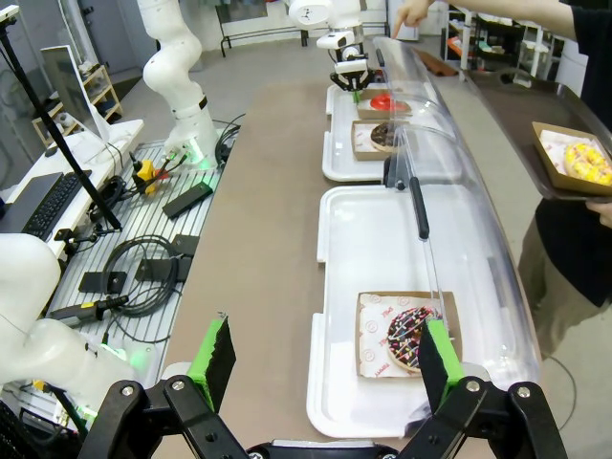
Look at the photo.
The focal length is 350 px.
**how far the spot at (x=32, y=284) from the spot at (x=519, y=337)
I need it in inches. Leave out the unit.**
27.6

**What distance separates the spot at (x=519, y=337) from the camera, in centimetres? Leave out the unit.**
42.9

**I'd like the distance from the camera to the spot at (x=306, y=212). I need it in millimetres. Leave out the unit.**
680

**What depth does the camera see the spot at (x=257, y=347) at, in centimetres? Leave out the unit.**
50.6

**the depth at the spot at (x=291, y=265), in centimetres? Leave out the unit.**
60.1

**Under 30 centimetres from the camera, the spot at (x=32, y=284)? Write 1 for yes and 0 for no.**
0

